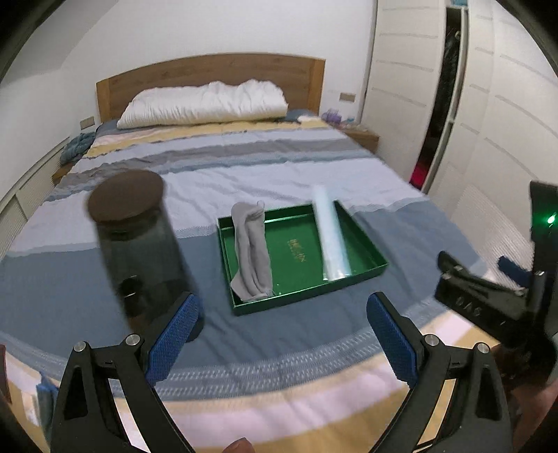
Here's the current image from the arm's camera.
[INFO] the point at column 203, row 68 camera range: 106.1 centimeters
[INFO] camera range to the point at column 223, row 347: 26.6 centimeters
[INFO] camera-to-point at column 170, row 408 distance: 18.8 centimeters
[INFO] distance the point at column 397, row 160 to the point at column 368, row 293: 141.6 centimeters
[INFO] viewer distance to the point at column 196, row 120: 97.7 centimeters
